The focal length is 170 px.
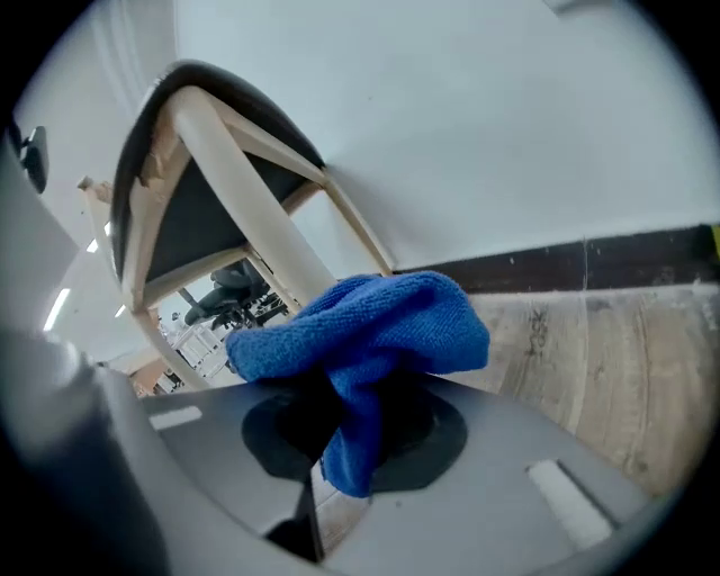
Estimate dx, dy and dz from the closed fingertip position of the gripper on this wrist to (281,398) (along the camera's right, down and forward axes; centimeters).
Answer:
(-2.5, -0.6, -4.8)

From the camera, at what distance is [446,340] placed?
7.1 centimetres

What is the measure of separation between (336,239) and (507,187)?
19.21 inches

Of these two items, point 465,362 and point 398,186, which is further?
point 398,186

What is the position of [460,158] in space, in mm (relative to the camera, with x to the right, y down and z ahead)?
(141, -177, 187)

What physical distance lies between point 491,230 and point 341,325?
282mm

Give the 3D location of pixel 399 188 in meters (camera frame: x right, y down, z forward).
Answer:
(0.075, -0.180, 0.293)

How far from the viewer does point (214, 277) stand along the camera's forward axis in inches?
26.64

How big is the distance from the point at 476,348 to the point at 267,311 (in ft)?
3.927

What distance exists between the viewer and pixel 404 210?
0.320 m

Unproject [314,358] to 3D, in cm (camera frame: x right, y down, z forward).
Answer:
(-2.0, 3.3, 7.1)

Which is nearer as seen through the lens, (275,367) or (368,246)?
(275,367)

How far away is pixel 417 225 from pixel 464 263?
0.117 meters

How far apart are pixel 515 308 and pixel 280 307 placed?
3.781 feet

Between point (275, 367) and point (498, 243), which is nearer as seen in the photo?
point (275, 367)

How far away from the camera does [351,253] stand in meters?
0.563

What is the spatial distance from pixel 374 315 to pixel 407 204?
29.8 centimetres

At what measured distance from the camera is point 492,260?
248 millimetres

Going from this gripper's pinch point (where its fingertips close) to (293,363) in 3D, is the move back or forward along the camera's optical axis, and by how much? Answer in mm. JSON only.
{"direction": "back", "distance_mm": 40}

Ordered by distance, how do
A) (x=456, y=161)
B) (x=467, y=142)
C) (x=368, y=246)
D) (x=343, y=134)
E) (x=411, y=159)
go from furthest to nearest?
(x=368, y=246)
(x=343, y=134)
(x=411, y=159)
(x=456, y=161)
(x=467, y=142)

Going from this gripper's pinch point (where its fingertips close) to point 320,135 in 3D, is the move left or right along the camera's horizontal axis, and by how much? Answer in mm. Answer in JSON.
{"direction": "left", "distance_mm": 86}

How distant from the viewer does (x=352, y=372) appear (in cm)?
7.6

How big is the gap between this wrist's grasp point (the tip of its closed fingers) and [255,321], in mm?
1096

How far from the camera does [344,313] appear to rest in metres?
0.073

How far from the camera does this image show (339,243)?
1.897 feet

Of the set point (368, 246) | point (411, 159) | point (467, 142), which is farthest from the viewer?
point (368, 246)

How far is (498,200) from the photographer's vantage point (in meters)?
0.188
